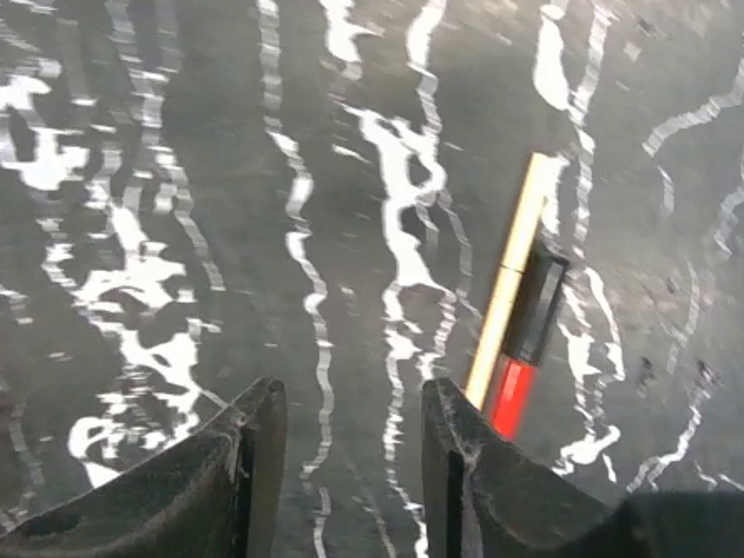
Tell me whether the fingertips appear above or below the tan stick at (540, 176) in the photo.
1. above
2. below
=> 2
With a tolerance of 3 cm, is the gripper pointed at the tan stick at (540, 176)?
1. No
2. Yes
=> 1
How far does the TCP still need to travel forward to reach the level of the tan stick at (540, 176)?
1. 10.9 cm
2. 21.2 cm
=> 1
